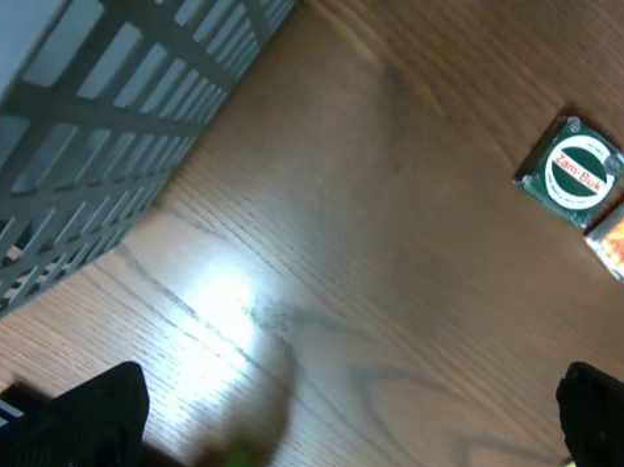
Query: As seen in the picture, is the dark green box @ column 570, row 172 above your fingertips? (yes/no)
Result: yes
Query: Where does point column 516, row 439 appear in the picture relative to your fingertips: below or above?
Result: below
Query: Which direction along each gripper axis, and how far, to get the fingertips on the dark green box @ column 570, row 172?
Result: 17.0 cm right, then 2.7 cm down, then 24.5 cm forward
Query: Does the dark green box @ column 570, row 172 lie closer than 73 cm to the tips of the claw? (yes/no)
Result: yes
